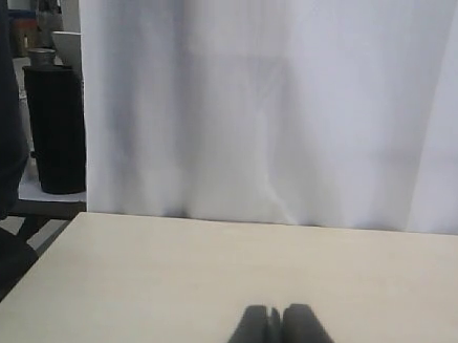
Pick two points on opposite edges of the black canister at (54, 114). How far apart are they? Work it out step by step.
Actual span ≈ 20.0 cm
Endpoints: (51, 65), (61, 193)
Span in the image = √((61 − 51)² + (193 − 65)²) = 128 px
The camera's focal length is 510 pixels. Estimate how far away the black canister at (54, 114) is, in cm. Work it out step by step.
Depth = focal length × actual span ÷ span in the image = 510 × 20.0 ÷ 128 = 79.7 cm
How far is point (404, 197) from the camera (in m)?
0.67
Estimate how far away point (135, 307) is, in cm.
49.6
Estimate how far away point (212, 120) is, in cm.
62.8
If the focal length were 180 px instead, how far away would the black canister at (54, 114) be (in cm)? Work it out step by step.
Depth = focal length × actual span ÷ span in the image = 180 × 20.0 ÷ 128 = 28.1 cm
